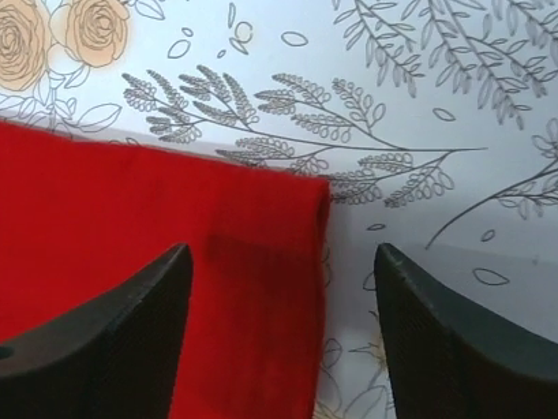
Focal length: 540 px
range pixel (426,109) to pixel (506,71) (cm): 2.2
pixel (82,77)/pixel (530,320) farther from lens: pixel (82,77)
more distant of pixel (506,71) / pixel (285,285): pixel (285,285)
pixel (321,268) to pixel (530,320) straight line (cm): 5.7
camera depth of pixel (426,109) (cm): 14.1
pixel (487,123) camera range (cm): 13.5
